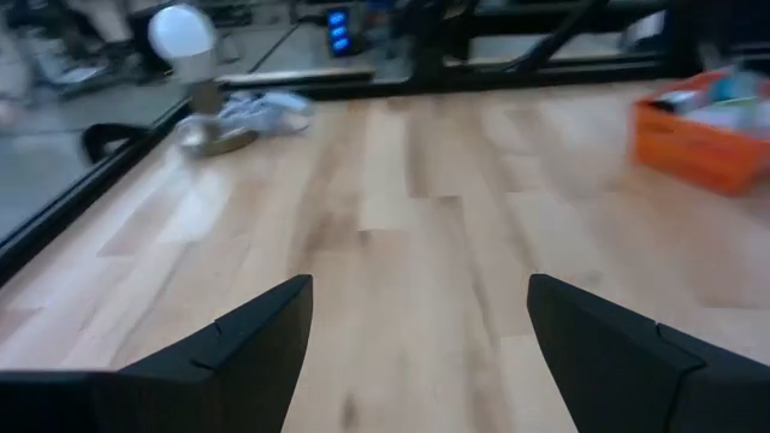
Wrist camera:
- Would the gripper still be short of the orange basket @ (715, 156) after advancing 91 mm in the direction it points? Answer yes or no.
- yes
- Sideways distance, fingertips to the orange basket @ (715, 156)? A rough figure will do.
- 26 cm to the right
